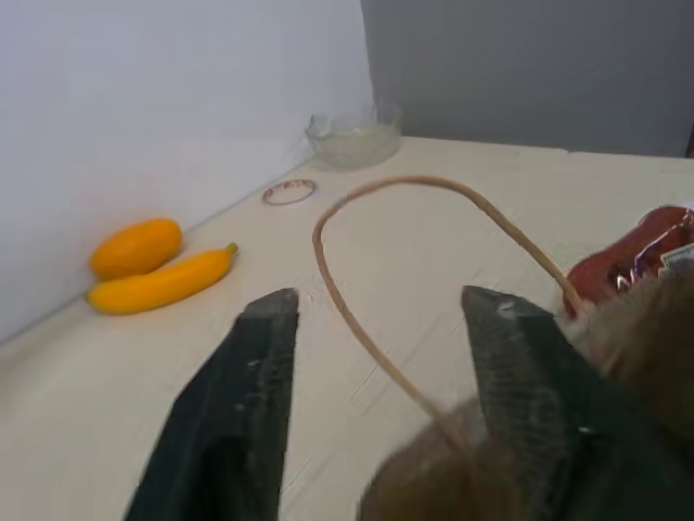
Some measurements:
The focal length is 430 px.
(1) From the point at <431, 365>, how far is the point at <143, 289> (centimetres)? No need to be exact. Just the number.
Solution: 32
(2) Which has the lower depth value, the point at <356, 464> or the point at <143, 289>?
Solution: point at <356, 464>
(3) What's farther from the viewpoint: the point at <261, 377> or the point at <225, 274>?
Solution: point at <225, 274>
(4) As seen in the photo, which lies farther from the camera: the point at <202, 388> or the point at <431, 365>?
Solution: point at <431, 365>
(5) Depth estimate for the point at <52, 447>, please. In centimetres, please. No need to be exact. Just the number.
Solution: 34
